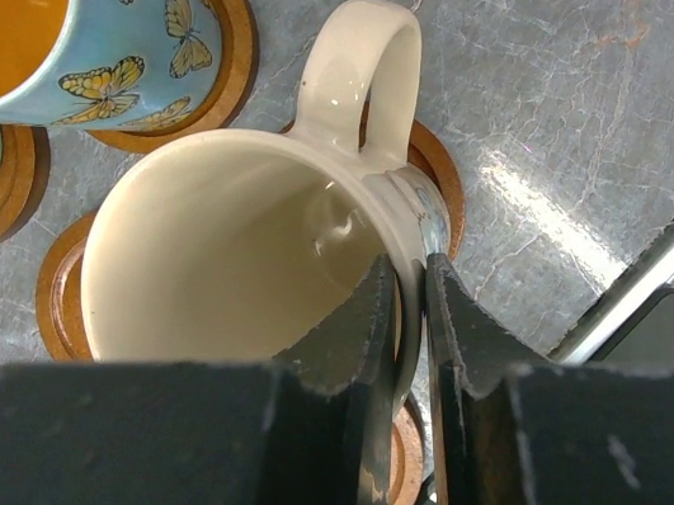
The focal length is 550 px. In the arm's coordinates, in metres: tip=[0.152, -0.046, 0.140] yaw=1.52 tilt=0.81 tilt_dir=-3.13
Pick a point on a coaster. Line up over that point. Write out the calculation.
Coaster: at (56, 292)
Spot straight below the gripper: (433, 216)
Offset right in the picture ≈ -0.200 m
Offset up in the picture ≈ -0.041 m
Picture right, in the arm's axes = (cos(yaw), sin(yaw)) = (cos(1.52), sin(1.52)) = (0.051, 0.999)
Picture up, in the arm's axes = (-sin(yaw), cos(yaw)) = (-0.999, 0.051)
Move = offset right × picture right + offset up × picture up = -0.200 × (0.051, 0.999) + (-0.041) × (-0.999, 0.051) = (0.031, -0.202) m
Goal = tip + move = (0.152, -0.046) + (0.031, -0.202) = (0.183, -0.248) m
Distance to move = √(0.031² + (-0.202)²) = 0.204 m
Lined up before the move (within 0.02 m)? 0.204 ≥ 0.02, so no
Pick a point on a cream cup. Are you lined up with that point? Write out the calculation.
Cream cup: at (212, 239)
Spot straight below the gripper: (433, 216)
Offset right in the picture ≈ -0.065 m
Offset up in the picture ≈ 0.004 m
Picture right, in the arm's axes = (cos(yaw), sin(yaw)) = (cos(1.52), sin(1.52)) = (0.051, 0.999)
Picture up, in the arm's axes = (-sin(yaw), cos(yaw)) = (-0.999, 0.051)
Move = offset right × picture right + offset up × picture up = -0.065 × (0.051, 0.999) + 0.004 × (-0.999, 0.051) = (-0.007, -0.065) m
Goal = tip + move = (0.152, -0.046) + (-0.007, -0.065) = (0.145, -0.111) m
Distance to move = √((-0.007)² + (-0.065)²) = 0.065 m
Lined up (within 0.02 m)? 0.065 ≥ 0.02, so no
